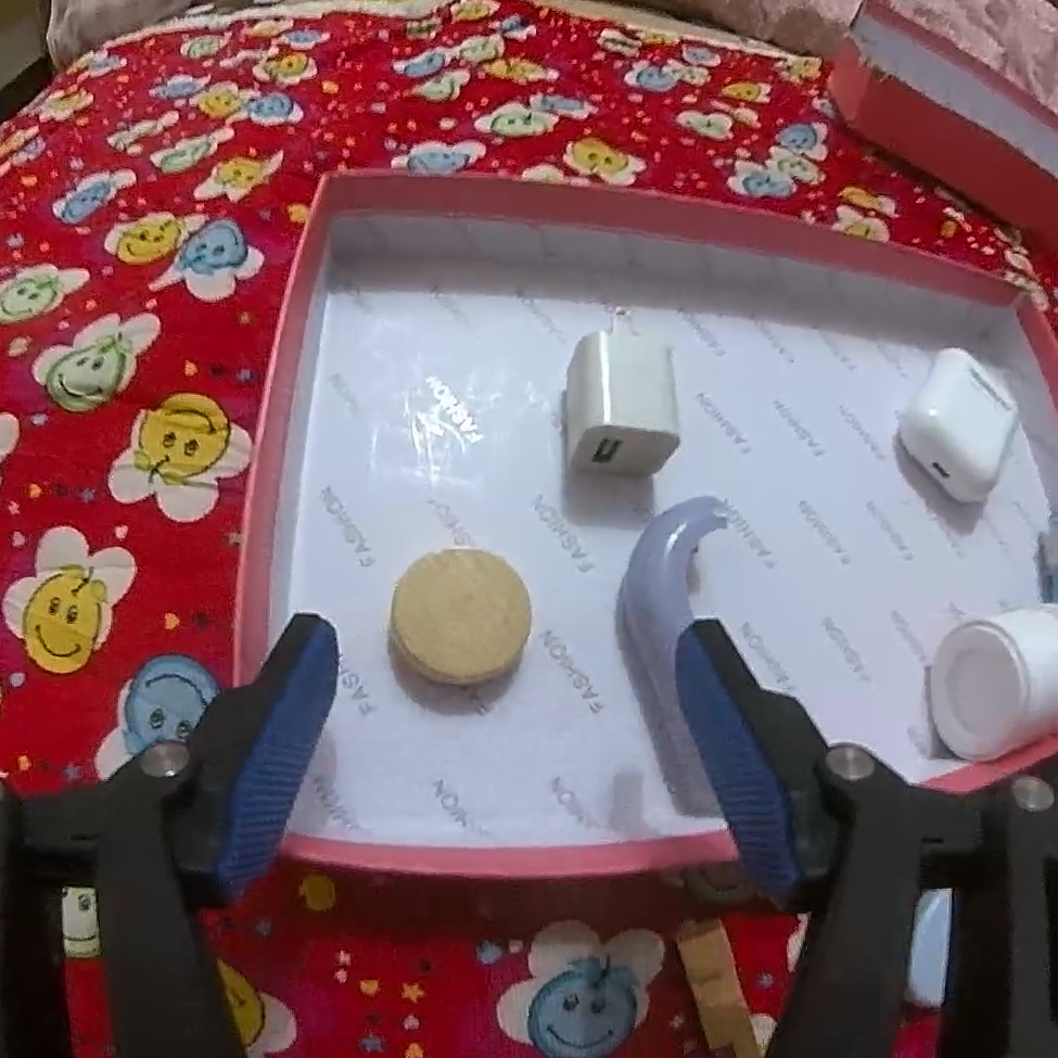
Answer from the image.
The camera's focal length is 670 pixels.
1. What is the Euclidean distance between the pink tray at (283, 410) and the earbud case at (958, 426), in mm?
202 mm
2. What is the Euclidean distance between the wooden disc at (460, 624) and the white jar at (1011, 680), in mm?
141 mm
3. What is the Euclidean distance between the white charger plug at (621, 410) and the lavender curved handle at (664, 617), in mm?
50 mm
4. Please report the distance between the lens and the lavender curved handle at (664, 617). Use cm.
14.3 cm
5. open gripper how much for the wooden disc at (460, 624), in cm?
3.1 cm
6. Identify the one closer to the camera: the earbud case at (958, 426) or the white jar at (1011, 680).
the white jar
